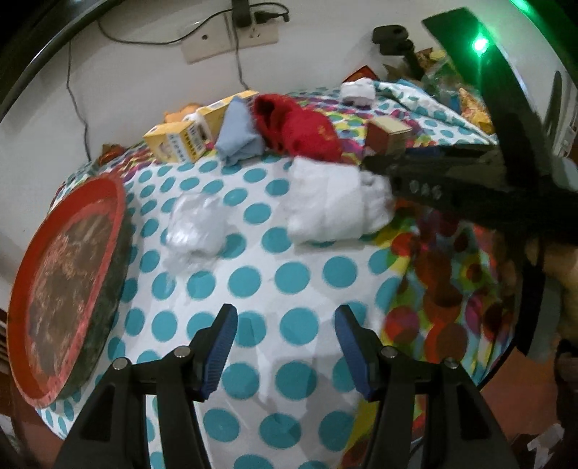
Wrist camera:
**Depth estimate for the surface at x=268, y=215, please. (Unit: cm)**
About 18.8 cm.

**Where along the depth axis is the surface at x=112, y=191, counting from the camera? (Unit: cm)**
About 23.3 cm.

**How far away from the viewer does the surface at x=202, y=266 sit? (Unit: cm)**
About 16.7 cm.

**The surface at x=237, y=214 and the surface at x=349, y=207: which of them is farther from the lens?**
The surface at x=237, y=214.

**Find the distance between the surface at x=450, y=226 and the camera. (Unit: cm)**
About 15.4 cm.

